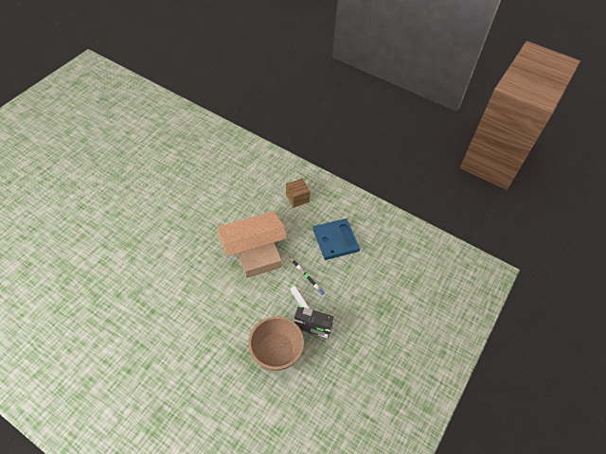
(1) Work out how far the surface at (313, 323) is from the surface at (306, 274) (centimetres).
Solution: 13.8
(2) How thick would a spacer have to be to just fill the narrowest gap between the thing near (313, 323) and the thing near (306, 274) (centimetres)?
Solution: 6.3
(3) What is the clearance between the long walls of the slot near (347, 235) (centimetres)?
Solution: 2.0
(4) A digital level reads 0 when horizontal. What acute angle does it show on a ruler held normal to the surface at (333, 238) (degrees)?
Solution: 89
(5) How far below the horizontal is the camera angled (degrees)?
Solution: 55
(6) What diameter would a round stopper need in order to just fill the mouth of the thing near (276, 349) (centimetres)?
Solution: 9.4
